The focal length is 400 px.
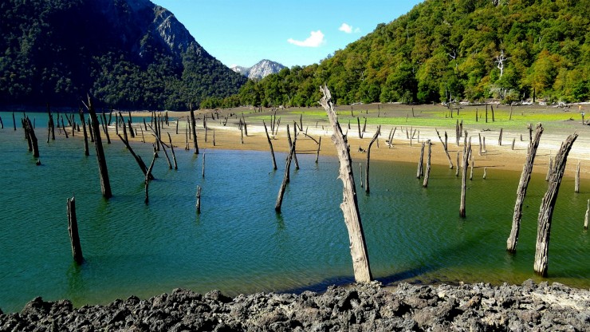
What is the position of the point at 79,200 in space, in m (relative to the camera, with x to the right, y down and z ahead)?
(-11.40, 1.83, 21.14)

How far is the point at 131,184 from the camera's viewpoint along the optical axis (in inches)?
1008

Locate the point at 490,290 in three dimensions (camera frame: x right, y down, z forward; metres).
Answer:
(4.44, 2.81, 9.08)

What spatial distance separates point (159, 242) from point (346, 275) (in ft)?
23.8

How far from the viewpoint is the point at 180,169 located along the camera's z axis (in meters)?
31.0

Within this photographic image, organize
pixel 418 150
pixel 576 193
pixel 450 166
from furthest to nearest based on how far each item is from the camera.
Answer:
pixel 418 150 > pixel 450 166 > pixel 576 193

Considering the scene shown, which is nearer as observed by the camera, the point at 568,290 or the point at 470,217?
the point at 568,290

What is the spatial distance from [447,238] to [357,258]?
250 inches

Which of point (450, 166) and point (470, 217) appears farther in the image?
point (450, 166)

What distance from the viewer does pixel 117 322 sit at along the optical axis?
24.0 ft

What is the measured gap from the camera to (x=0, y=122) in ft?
229

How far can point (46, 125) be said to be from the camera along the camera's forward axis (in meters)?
79.1

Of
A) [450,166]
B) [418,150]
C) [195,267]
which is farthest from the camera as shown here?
[418,150]

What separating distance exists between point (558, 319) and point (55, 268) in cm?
1302

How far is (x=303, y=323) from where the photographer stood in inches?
282

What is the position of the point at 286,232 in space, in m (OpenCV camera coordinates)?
(-0.34, 2.69, 16.19)

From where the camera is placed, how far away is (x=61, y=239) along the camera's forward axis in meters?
14.9

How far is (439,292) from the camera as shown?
884 centimetres

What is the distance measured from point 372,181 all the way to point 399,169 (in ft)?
16.4

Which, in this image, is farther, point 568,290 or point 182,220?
point 182,220

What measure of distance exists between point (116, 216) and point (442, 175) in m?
20.8

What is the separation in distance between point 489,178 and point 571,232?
1100 centimetres

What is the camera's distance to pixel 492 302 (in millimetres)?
8047
